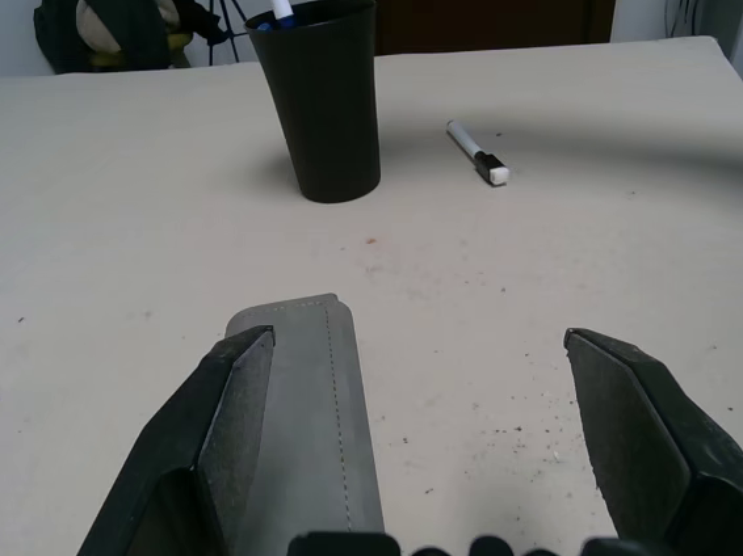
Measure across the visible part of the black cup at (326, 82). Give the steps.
Real span: about 13.3 cm
Opposite edges: (307, 2), (355, 197)
Apparent span = sqrt((355 - 307)^2 + (197 - 2)^2) = 201 px
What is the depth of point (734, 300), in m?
0.23
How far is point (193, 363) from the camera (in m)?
0.25
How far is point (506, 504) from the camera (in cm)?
17.3
